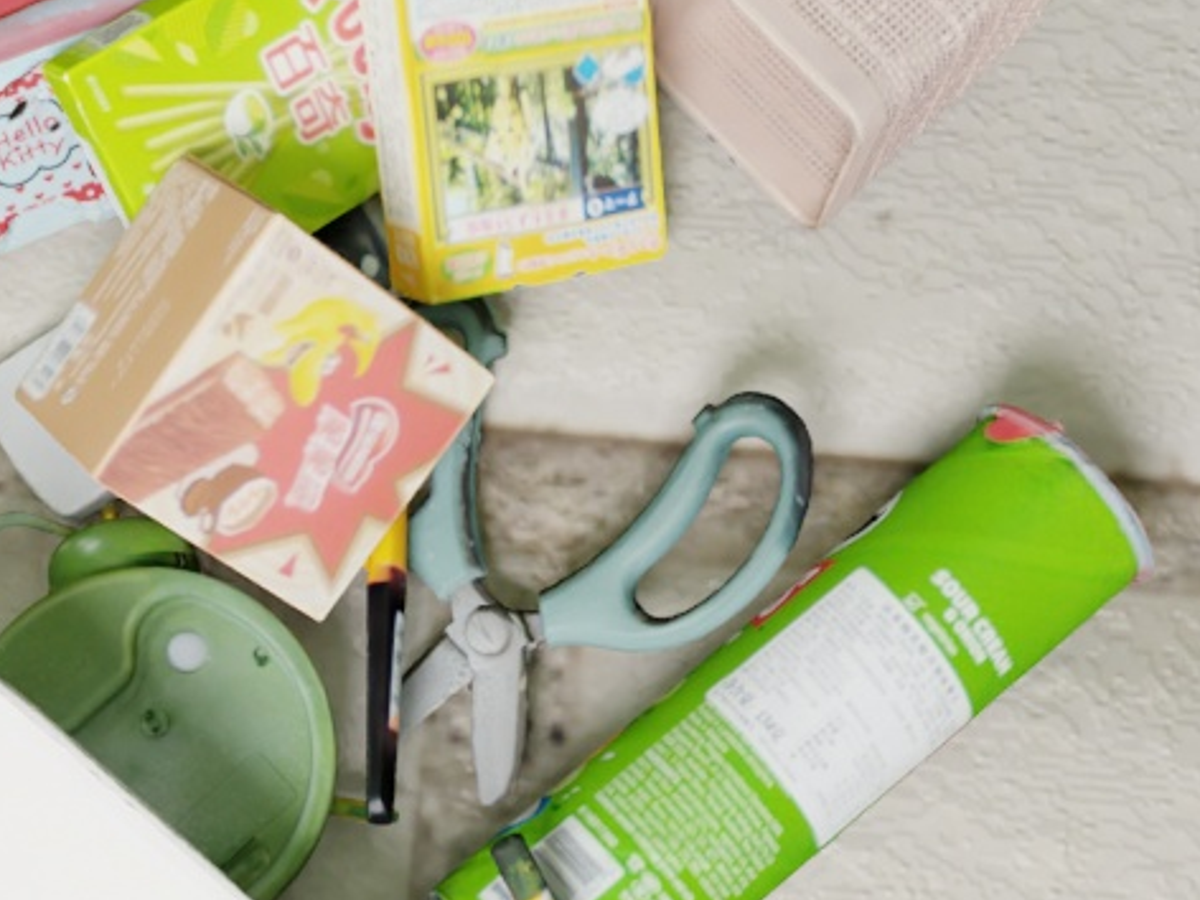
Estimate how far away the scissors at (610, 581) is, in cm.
73.0
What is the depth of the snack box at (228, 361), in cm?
70.4
